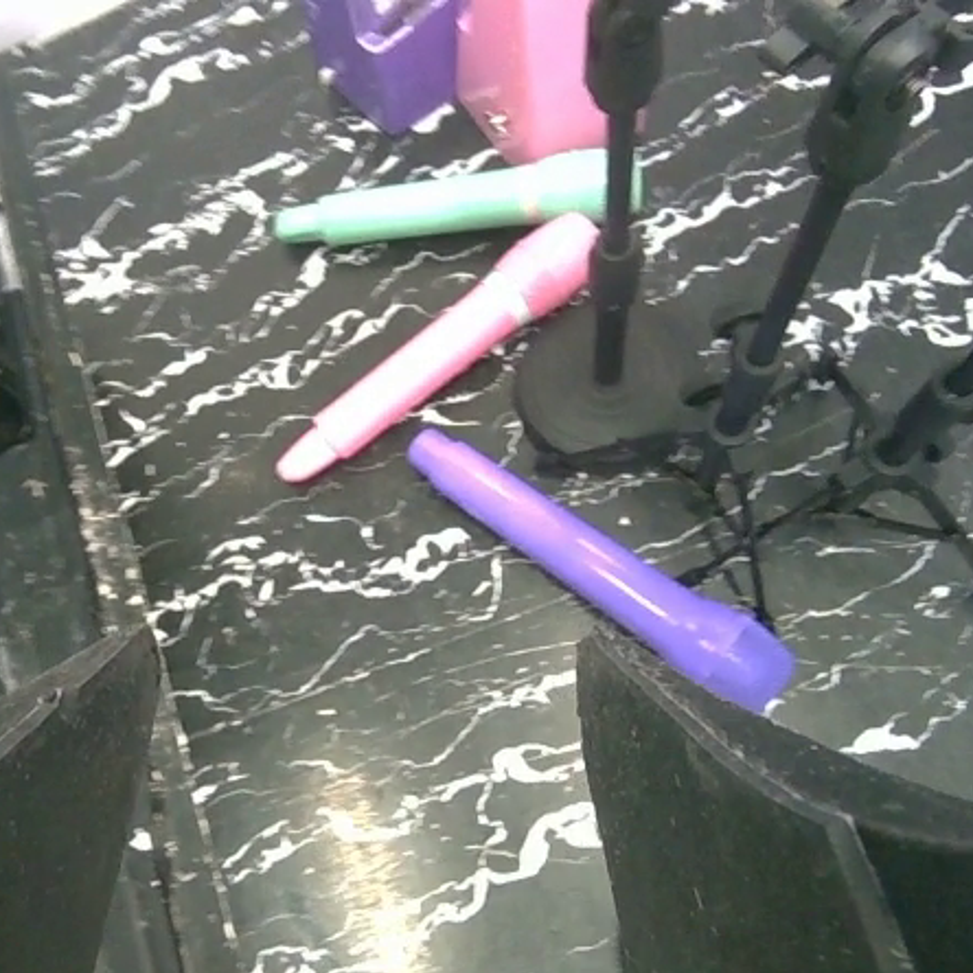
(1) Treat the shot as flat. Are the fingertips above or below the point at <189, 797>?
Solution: above
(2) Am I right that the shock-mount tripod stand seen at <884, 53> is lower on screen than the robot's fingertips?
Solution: no
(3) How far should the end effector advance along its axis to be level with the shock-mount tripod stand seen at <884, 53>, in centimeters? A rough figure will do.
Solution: 13 centimeters
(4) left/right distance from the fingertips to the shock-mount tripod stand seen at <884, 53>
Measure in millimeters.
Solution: right by 119 millimeters
